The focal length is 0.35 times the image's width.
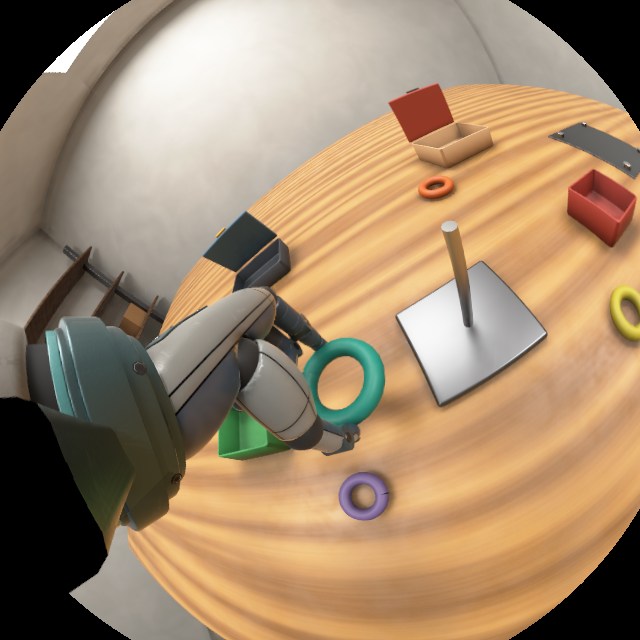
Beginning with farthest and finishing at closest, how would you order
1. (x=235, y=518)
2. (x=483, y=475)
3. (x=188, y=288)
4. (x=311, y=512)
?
1. (x=188, y=288)
2. (x=235, y=518)
3. (x=311, y=512)
4. (x=483, y=475)

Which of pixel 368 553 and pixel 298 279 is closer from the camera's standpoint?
pixel 368 553

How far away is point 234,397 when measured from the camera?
6.9 cm

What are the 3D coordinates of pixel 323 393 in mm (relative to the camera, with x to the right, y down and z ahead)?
(4, 82, 242)

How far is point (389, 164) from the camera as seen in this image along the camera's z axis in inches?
17.58

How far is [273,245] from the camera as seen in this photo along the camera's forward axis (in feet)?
1.609

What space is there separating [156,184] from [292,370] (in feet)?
7.091

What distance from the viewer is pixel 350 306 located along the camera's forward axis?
0.937ft

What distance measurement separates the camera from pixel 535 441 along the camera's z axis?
0.307ft

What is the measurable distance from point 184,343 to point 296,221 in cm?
57.8

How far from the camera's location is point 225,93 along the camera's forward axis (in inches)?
36.37

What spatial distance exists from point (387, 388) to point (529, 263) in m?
0.204

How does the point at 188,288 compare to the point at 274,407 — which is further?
the point at 188,288

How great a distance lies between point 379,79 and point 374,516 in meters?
2.253

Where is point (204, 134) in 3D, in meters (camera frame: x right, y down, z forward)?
(-0.882, -1.416, 1.129)

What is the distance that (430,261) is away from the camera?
9.52 inches

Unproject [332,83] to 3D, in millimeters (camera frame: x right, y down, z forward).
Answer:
(94, -1771, 999)

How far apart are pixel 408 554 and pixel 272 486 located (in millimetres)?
169

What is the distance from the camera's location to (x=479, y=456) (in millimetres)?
118

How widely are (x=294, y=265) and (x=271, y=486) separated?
0.380m

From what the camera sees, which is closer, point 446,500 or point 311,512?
point 446,500

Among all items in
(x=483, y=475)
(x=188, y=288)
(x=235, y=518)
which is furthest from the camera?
(x=188, y=288)

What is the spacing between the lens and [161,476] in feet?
0.105
